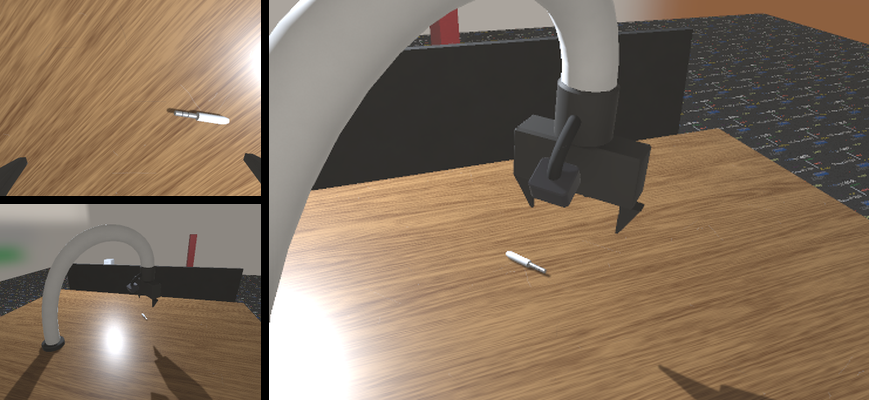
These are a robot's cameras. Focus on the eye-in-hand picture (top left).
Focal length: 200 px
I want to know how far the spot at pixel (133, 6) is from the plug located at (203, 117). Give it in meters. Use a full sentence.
A string stretched from the spot at pixel (133, 6) to the plug located at (203, 117) would measure 0.149 m.
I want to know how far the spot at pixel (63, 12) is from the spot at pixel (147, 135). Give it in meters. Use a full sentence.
A string stretched from the spot at pixel (63, 12) to the spot at pixel (147, 135) would measure 0.170 m.
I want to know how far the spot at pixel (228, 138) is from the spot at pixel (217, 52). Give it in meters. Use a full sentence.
A string stretched from the spot at pixel (228, 138) to the spot at pixel (217, 52) would measure 0.124 m.
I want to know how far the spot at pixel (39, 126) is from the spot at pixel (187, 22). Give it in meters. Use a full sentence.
A string stretched from the spot at pixel (39, 126) to the spot at pixel (187, 22) would measure 0.205 m.
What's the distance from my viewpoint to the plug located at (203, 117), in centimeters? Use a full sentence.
The z-distance from the camera to the plug located at (203, 117) is 24.1 cm.
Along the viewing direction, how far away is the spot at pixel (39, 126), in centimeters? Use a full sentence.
Looking through the camera, the spot at pixel (39, 126) is about 24.3 cm away.
